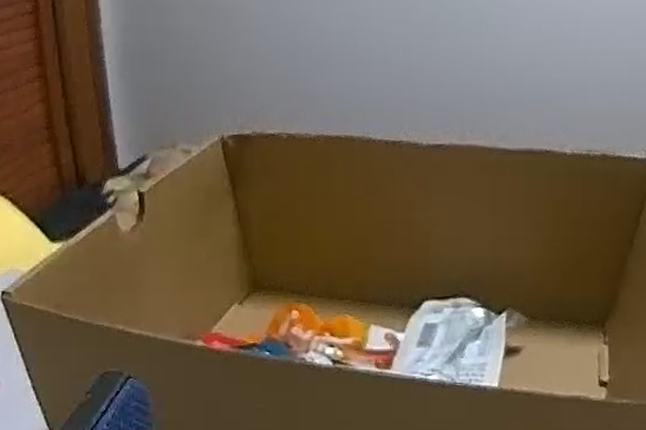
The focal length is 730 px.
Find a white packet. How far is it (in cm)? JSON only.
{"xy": [457, 339], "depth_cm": 41.9}
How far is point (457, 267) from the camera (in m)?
0.49
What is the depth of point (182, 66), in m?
2.31
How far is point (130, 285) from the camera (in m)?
0.40
